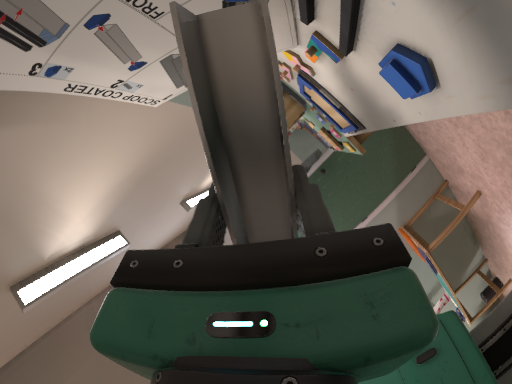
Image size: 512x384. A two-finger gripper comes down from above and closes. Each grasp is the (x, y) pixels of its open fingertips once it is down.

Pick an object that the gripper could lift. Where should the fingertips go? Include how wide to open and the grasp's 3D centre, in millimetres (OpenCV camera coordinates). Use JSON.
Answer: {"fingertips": [[380, 42], [435, 99]], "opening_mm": 72, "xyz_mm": [138, -109, 147]}

